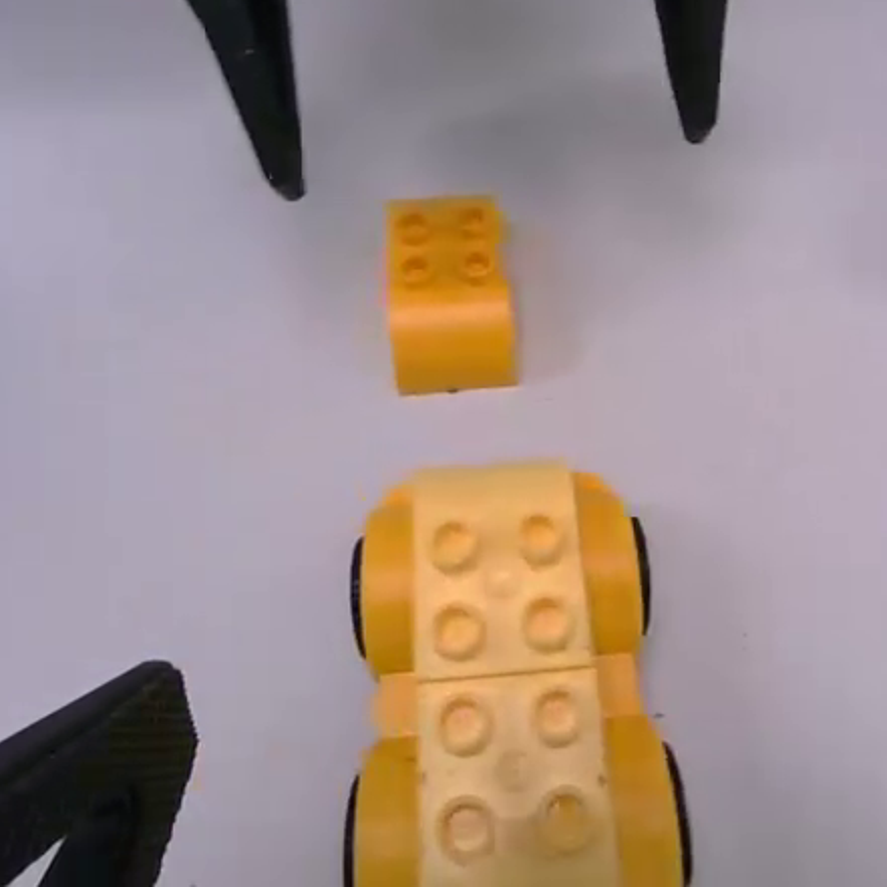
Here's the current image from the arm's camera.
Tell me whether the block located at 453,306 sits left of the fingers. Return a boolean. true
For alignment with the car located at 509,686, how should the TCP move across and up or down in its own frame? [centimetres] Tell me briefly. It's 1.0 centimetres to the left and 2.9 centimetres down.
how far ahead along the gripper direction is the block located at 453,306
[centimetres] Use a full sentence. The block located at 453,306 lies ahead of the gripper tips, along the gripper axis, by 12.3 centimetres.
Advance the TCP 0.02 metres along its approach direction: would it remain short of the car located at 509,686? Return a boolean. true
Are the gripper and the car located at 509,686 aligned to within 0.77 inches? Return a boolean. false
